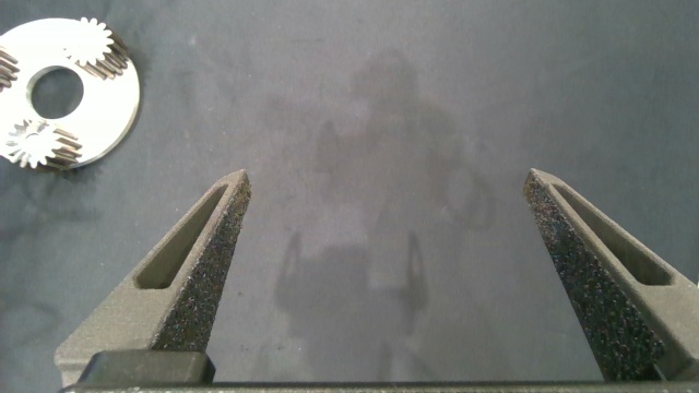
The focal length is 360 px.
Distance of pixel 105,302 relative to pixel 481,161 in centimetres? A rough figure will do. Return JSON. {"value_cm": 32}
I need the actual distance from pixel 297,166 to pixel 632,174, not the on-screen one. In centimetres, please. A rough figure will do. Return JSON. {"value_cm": 32}
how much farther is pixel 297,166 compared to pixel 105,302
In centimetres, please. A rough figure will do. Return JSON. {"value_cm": 25}
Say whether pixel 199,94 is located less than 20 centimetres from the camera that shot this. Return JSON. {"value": false}
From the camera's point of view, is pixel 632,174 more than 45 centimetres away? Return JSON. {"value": false}
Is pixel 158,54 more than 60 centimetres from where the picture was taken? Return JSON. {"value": false}
